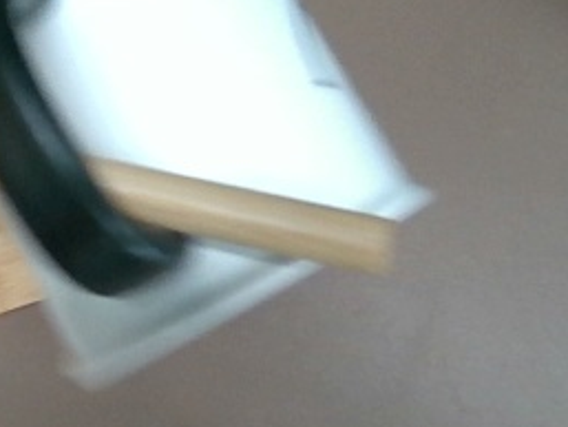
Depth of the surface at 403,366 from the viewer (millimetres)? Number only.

524

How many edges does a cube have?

A cube has twelve edges.

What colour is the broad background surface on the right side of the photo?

Greyish brown

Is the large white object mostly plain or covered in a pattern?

Mostly plain

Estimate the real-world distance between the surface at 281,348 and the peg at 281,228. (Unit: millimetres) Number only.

363

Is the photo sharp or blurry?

The photo is blurry, with soft edges throughout.

